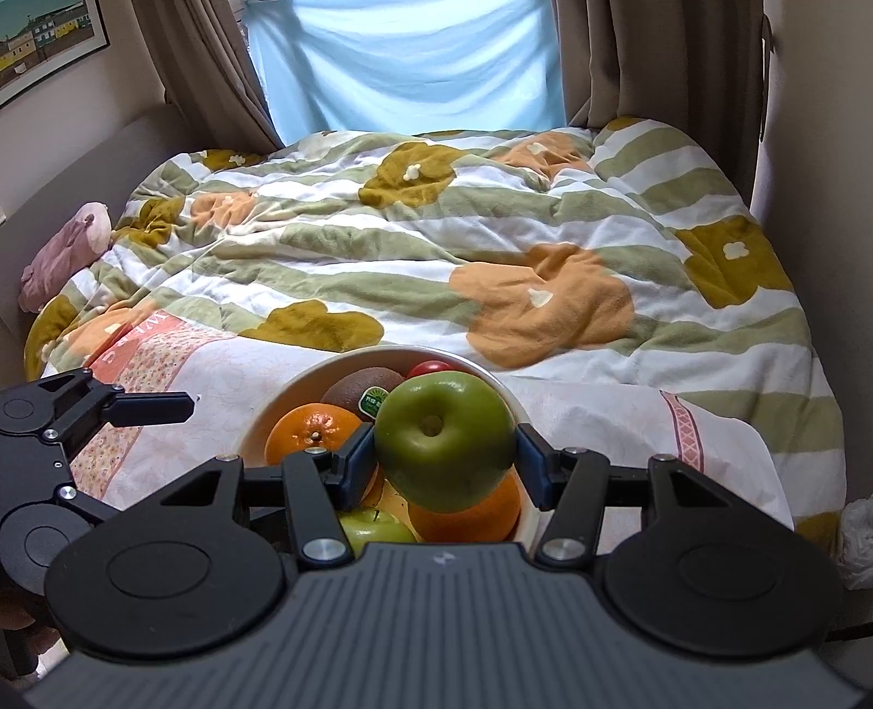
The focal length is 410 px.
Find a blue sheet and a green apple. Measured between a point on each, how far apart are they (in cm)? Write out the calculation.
Blue sheet: pixel (410, 67), depth ~ 118.4 cm
Green apple: pixel (443, 429), depth ~ 12.1 cm
Gap in the image plane ~ 95.7 cm
Depth gap = 118.4 - 12.1 = 106.3 cm
Straight-line distance = sqrt(gap in the image plane**2 + depth gap**2) = sqrt(95.7**2 + 106.3**2) = 143.0 cm
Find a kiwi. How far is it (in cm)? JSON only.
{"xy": [359, 392], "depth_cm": 24.5}
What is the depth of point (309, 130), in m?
1.45
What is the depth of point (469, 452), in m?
0.12
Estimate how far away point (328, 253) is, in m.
0.78
